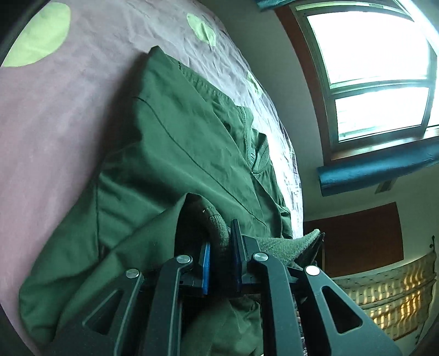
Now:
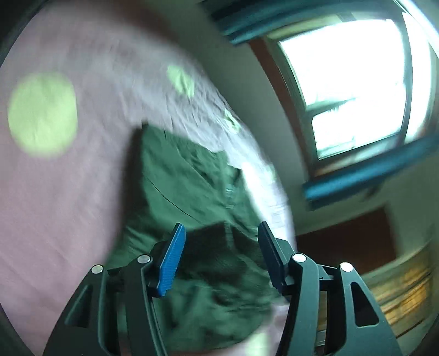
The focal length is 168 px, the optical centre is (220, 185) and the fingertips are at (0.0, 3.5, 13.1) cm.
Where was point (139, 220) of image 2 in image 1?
[123, 163]
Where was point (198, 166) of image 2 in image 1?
[220, 113]
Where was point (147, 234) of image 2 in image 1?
[133, 188]
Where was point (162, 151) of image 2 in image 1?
[174, 81]
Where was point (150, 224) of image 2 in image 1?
[139, 170]
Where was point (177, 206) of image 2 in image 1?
[189, 153]
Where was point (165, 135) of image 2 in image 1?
[181, 66]
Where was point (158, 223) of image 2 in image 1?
[153, 170]
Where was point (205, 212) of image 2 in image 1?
[228, 172]
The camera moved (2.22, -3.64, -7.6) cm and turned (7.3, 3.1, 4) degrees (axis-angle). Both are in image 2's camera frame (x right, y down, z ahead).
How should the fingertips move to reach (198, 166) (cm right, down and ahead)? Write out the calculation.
Same point in image 1: (220, 113)
Lens distortion: too large to triangulate
Estimated depth ≈ 30.2 cm
Right of the camera = (x - centre x) × depth / focal length = (198 - 220) × 30.2 / 168 = -4.0 cm
Down from the camera = (y - centre y) × depth / focal length = (166 - 185) × 30.2 / 168 = -3.4 cm
From the fingertips = (right, down, depth) - fingertips = (-4.0, -3.4, 30.2) - (0.0, 3.5, 13.1) = (-4.0, -6.9, 17.1) cm
Between the fingers? no
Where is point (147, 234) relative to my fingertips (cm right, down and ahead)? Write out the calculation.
Same point in image 1: (133, 188)
Lens distortion: too large to triangulate
Estimated depth ≈ 16.3 cm
Right of the camera ≈ -7.8 cm
Down from the camera ≈ 5.3 cm
From the fingertips = (right, down, depth) - fingertips = (-7.8, 5.3, 16.3) - (0.0, 3.5, 13.1) = (-7.8, 1.8, 3.2) cm
Between the fingers? no
